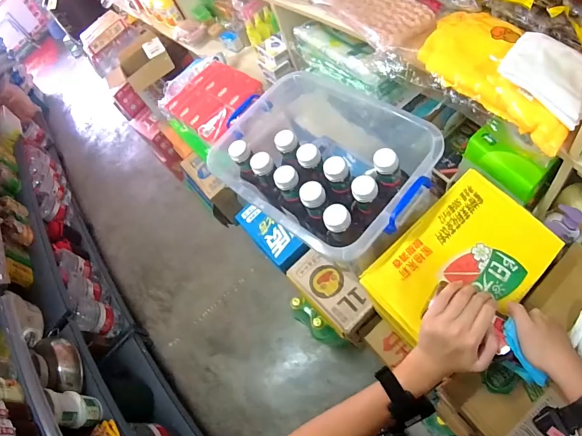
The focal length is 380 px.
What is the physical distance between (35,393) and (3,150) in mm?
1579

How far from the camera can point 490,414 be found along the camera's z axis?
466 mm

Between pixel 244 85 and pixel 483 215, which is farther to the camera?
pixel 244 85

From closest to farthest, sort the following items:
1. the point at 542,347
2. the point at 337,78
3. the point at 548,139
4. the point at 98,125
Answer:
the point at 542,347 → the point at 548,139 → the point at 337,78 → the point at 98,125

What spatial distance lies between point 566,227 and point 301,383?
46.69 inches

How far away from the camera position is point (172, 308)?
1738mm

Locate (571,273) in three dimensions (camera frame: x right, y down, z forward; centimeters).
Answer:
(44.8, 8.9, 48.9)

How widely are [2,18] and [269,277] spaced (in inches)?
175.73

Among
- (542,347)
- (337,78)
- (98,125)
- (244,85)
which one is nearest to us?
(542,347)

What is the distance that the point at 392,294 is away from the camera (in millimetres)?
540

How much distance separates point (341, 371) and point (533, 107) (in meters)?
1.247

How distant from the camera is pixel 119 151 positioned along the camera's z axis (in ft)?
7.610

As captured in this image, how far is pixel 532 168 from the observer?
575 mm

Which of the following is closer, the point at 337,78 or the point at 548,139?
the point at 548,139

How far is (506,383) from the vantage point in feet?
1.510

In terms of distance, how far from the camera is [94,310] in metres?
1.413

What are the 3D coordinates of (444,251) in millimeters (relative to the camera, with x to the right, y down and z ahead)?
(228, 50, 539)

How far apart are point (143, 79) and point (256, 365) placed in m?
1.357

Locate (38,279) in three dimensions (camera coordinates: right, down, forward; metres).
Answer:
(-1.093, 0.261, 1.382)

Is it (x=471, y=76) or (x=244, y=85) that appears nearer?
(x=471, y=76)

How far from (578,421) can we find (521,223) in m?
0.309

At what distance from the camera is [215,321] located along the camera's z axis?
1.646 metres

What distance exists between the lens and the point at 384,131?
85.6 centimetres
